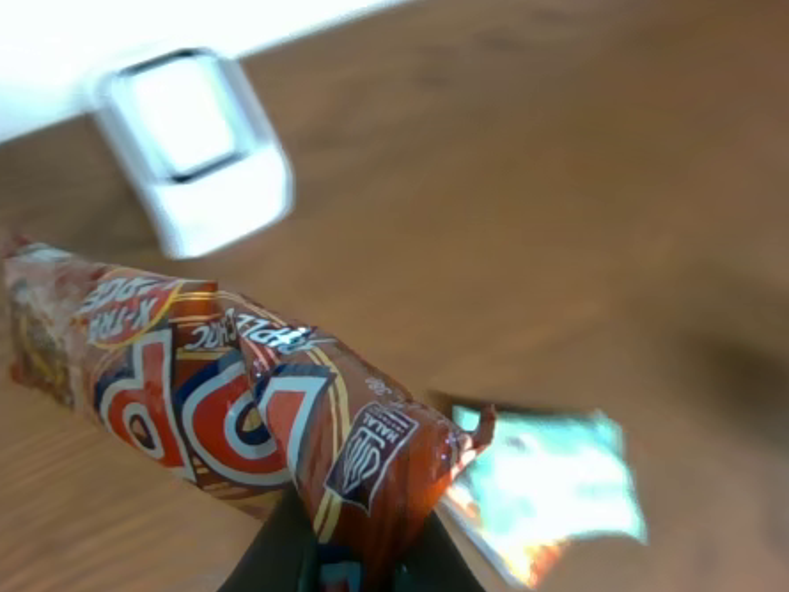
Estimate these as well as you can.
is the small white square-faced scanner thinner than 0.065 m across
No

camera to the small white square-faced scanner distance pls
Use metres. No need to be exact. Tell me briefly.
I'd estimate 0.38 m.

